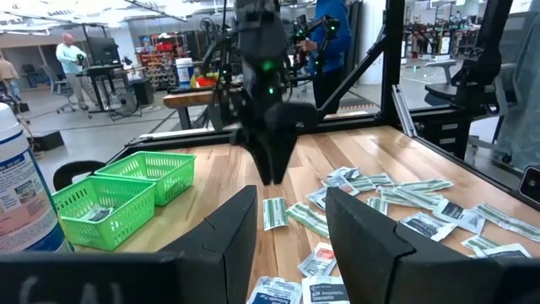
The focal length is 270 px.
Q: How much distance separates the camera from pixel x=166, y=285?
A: 3.5cm, roughly.
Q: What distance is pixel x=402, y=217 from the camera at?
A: It's 38.4cm away.
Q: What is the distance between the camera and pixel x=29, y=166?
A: Looks like 29.2cm.
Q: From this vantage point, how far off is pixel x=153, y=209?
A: Pixel x=153, y=209 sits about 44.6cm away.
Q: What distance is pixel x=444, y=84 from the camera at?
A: Pixel x=444, y=84 sits about 278.3cm away.
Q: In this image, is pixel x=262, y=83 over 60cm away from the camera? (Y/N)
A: N
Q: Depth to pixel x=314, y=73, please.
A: Depth: 203.6cm.
